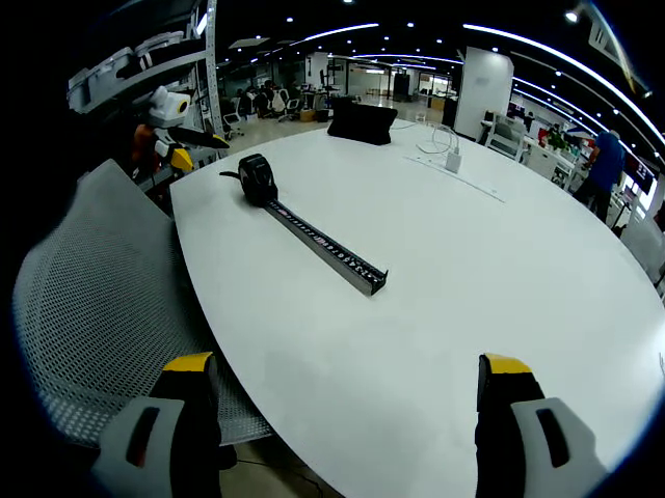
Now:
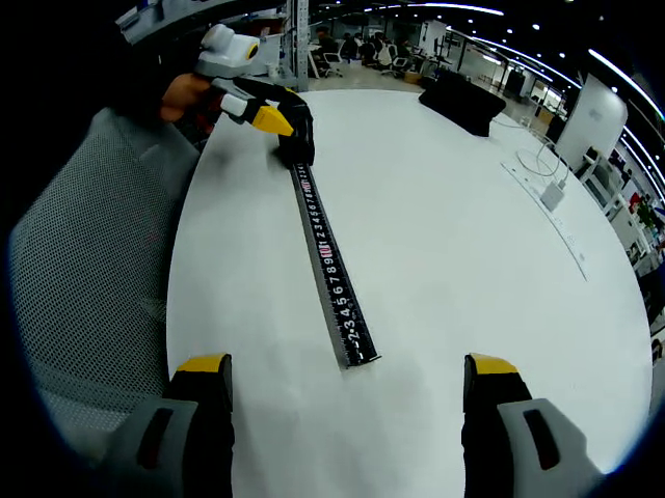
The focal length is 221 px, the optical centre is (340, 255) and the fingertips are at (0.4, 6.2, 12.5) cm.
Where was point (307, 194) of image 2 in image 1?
[287, 216]
